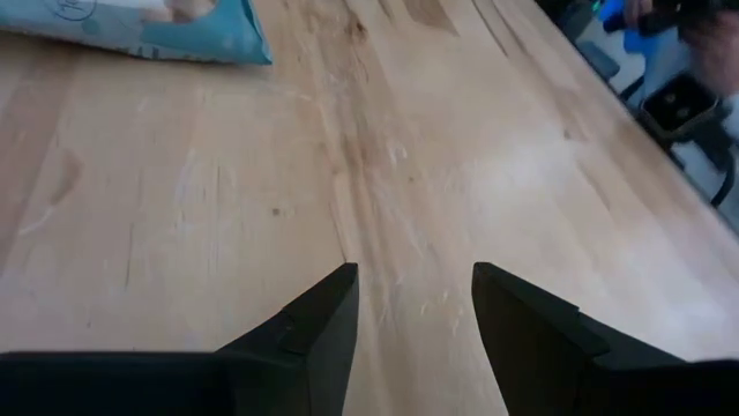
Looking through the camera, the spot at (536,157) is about 22.7 centimeters away.
